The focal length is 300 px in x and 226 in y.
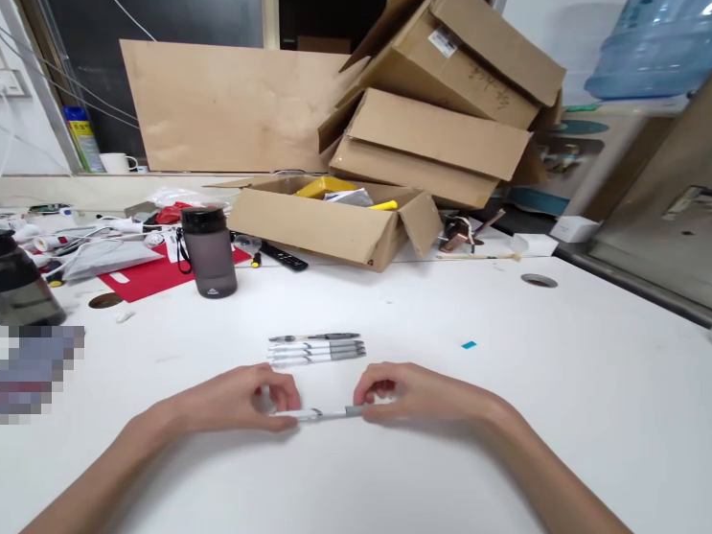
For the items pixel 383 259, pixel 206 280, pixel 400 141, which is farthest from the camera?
pixel 400 141

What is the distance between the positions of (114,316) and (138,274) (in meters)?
0.170

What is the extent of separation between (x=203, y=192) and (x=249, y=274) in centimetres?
55.4

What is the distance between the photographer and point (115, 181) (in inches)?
37.73

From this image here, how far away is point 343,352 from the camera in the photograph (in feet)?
1.524

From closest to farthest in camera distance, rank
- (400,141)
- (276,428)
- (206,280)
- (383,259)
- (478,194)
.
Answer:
(276,428) < (206,280) < (383,259) < (400,141) < (478,194)

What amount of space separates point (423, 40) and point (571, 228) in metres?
0.712

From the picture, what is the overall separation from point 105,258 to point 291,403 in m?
0.551

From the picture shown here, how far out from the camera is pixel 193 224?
17.25 inches

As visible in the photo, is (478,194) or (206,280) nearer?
(206,280)

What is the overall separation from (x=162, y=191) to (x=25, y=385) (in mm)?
777

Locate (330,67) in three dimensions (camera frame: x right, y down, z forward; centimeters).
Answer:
(-8.4, -87.9, 92.4)

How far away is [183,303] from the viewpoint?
52.9 centimetres

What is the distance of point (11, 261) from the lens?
365 mm

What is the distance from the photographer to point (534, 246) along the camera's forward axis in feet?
2.802

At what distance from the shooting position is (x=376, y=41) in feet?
2.449

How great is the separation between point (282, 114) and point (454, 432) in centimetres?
119.4

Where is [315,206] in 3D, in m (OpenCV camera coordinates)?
(-0.093, -0.178, 0.650)

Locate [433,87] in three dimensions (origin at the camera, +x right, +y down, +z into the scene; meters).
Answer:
(0.187, -0.582, 0.720)

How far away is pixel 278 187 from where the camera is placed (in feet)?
2.699

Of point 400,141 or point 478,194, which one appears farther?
point 478,194

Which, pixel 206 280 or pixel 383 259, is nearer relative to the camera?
pixel 206 280

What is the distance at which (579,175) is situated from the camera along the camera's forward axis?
3.200ft
